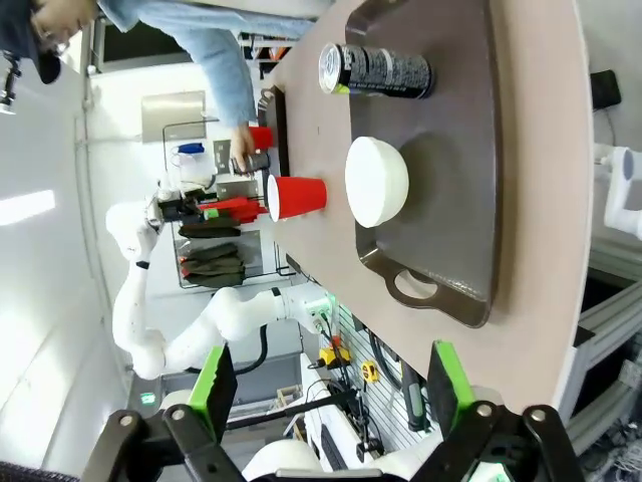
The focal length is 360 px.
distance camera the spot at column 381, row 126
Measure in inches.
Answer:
About 19.0 in
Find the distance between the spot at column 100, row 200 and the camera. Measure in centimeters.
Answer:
About 388.6 cm
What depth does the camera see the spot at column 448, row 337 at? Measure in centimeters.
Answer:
About 40.8 cm
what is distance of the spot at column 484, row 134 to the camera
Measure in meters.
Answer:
About 0.307 m
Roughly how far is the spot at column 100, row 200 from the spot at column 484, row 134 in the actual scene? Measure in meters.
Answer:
About 4.652 m
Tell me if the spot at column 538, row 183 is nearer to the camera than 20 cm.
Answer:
No
